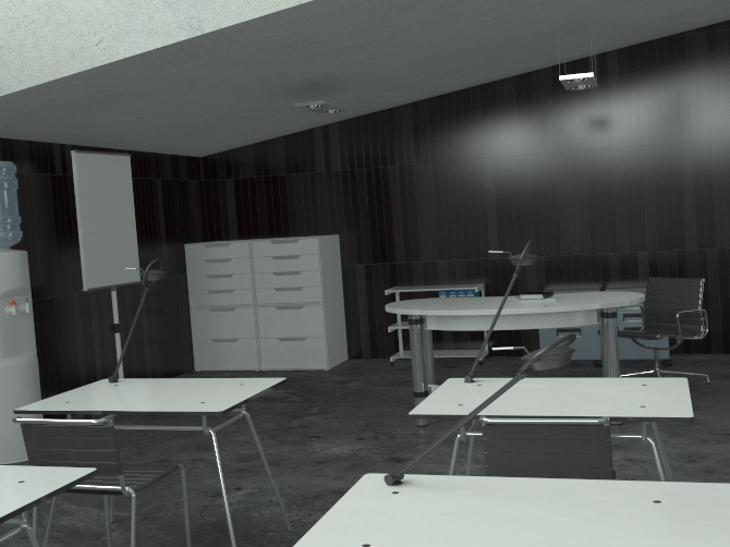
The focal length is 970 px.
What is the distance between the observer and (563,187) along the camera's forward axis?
8.34 m

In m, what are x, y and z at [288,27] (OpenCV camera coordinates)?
(-0.41, -1.30, 5.07)

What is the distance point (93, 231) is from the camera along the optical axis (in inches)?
259

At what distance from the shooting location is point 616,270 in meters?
8.28

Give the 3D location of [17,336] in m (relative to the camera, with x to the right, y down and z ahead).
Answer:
(-2.06, 0.37, 5.65)

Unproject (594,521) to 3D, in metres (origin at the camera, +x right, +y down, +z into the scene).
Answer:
(0.49, 0.53, 2.09)

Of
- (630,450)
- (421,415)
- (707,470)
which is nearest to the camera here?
(421,415)

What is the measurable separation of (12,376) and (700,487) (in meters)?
4.33

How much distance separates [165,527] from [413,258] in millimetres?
4827

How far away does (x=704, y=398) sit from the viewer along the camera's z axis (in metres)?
6.45

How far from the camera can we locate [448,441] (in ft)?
18.4

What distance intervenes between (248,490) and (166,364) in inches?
147

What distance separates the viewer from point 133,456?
563cm

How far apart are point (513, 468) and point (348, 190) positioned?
6.01 meters

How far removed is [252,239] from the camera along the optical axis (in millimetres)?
9142

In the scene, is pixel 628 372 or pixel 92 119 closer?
pixel 92 119

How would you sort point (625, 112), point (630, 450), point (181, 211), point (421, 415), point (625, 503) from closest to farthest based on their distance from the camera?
point (625, 503) → point (421, 415) → point (630, 450) → point (625, 112) → point (181, 211)

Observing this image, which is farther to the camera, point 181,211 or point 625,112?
point 181,211

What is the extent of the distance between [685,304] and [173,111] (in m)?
3.84

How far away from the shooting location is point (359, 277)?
889 centimetres

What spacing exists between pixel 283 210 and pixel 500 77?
7.59 feet

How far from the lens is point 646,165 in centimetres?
815

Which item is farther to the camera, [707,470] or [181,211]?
[181,211]
